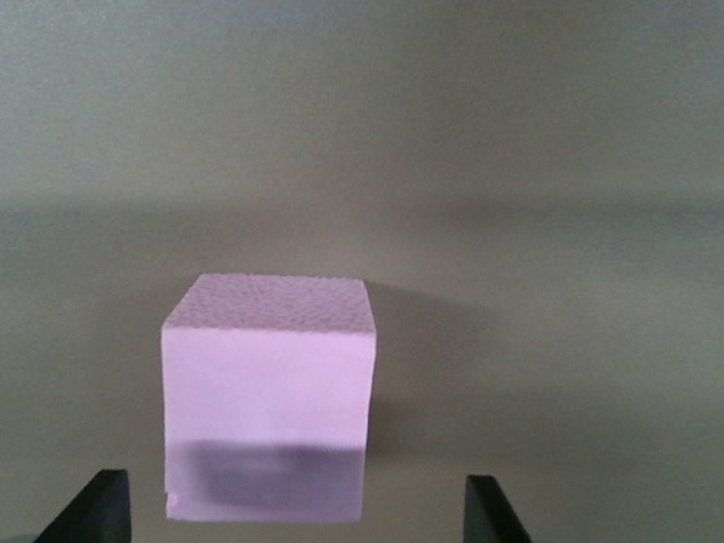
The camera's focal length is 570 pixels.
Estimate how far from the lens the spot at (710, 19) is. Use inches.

Depth: 7.8 inches.

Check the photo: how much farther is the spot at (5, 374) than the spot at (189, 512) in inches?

Approximately 1.9 inches.

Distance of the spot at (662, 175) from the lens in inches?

Roughly 8.3 inches from the viewpoint.

